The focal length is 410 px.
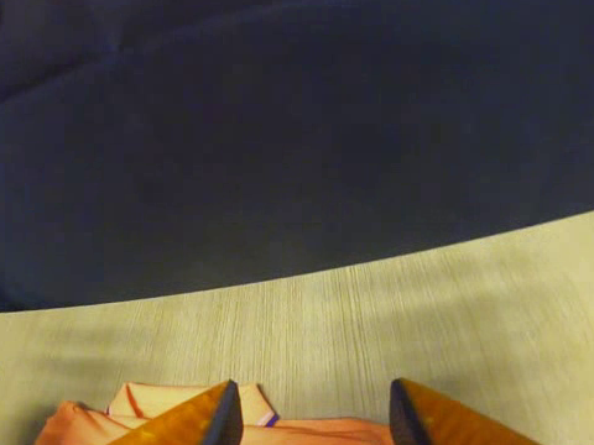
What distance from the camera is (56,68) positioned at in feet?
0.717

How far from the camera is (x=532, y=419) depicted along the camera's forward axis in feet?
0.708

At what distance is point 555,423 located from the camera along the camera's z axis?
0.674 ft

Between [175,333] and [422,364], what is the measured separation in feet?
0.802

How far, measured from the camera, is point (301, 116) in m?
0.262

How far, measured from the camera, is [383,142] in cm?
27.9

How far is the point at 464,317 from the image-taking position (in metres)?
0.310

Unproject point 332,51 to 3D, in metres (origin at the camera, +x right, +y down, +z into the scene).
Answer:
(0.021, -0.120, 0.224)

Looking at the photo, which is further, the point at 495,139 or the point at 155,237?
the point at 155,237

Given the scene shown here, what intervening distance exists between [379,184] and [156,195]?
0.598 ft

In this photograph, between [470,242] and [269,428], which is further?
[470,242]

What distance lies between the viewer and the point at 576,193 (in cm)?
32.2

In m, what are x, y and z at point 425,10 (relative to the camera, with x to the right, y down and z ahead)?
(0.077, -0.145, 0.200)

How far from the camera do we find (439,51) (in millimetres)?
221

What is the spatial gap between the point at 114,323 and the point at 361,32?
0.416 m

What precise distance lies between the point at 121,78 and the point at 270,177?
5.47 inches

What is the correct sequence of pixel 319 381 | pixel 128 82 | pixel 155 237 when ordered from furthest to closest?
pixel 155 237 → pixel 319 381 → pixel 128 82

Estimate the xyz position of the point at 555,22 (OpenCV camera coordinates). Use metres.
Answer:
(0.174, -0.154, 0.195)

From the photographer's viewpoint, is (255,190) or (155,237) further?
(155,237)

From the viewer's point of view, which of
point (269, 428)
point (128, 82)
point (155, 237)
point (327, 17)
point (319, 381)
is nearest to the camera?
point (327, 17)

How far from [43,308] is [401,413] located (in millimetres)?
529

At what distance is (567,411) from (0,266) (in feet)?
2.003

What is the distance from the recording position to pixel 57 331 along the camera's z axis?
1.396 feet
